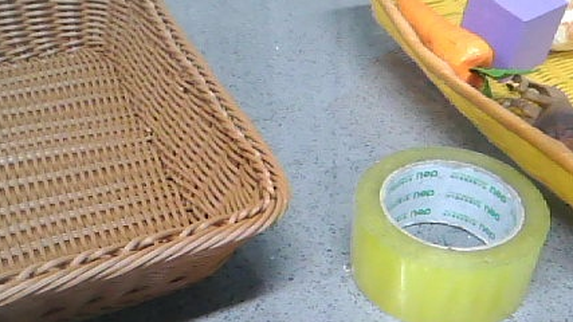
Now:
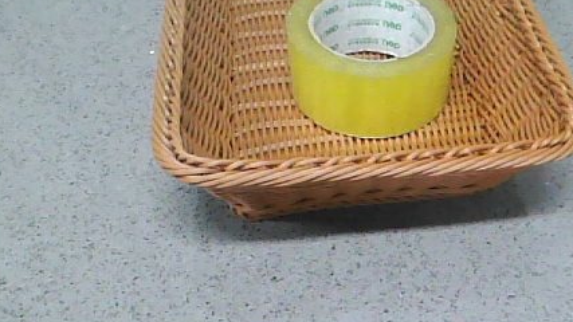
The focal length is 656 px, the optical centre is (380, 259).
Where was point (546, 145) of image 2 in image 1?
[245, 217]
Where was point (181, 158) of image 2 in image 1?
out of view
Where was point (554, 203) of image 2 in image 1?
[283, 277]
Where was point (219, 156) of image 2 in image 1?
out of view
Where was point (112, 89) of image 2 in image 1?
out of view
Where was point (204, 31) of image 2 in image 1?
out of view
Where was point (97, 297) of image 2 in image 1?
out of view
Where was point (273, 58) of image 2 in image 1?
out of view
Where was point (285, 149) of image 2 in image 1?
out of view
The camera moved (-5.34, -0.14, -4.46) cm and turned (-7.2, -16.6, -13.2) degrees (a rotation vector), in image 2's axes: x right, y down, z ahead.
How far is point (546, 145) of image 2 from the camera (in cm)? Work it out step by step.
In image 1: (245, 217)
Lens distortion: small
With the camera's turn undone = (245, 217) rotated by (7.2, 16.6, 13.2) degrees = (458, 126)
Parallax in x = 458 - 546 = -88 px
Pixels from centre = 458 - 380 = 78 px
Depth = (focal length × move right - pixels from centre × move ahead) / parallax = (656 × (-5.34) - 78 × (-4.46)) / (-88) = (-3503.04 - (-347.88)) / (-88) = -3155.16 / (-88) = 35.9 cm
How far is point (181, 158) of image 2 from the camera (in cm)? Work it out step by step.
In image 1: out of view, so can't triangulate
Depth ≈ 33.9 cm
